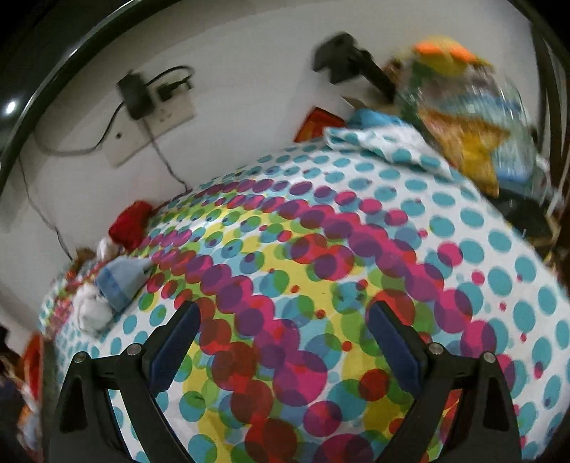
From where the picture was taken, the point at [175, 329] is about three inches away.
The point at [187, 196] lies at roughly fourteen inches from the camera.
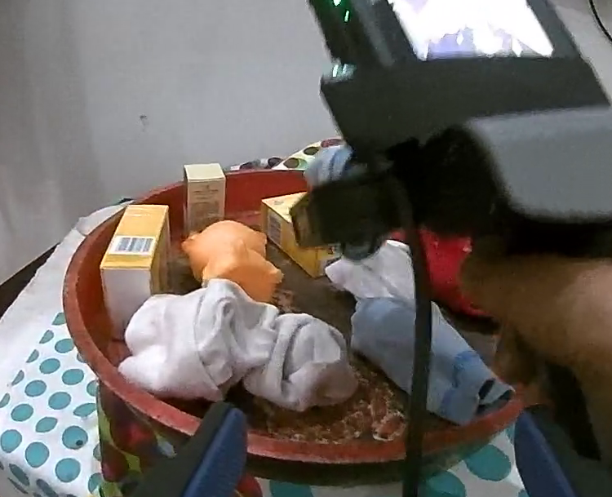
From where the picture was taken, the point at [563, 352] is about four inches away.
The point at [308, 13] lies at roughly twenty-five inches from the camera.
